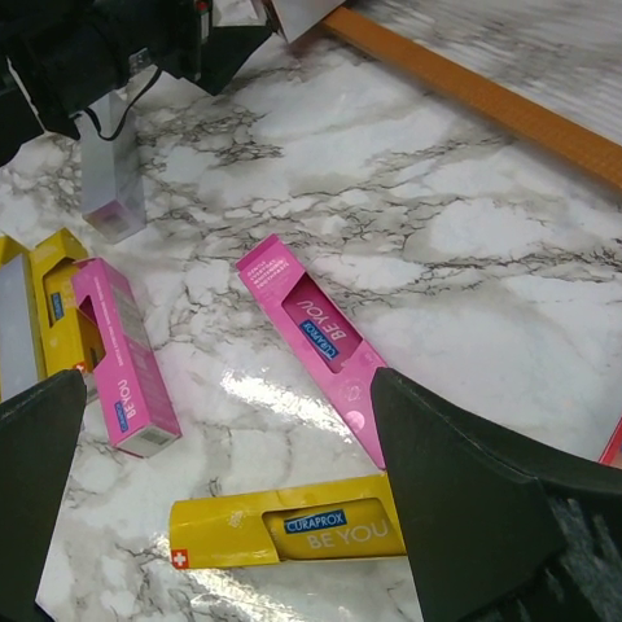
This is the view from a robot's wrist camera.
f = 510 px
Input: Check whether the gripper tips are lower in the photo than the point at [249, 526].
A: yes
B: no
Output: B
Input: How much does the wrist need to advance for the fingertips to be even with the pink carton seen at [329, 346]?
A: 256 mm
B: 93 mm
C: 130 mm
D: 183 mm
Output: B
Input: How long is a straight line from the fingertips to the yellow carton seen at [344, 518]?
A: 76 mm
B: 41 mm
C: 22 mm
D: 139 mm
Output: D
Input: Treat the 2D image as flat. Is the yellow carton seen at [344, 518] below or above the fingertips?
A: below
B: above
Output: A
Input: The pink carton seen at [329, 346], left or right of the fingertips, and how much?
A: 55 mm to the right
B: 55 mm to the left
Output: A
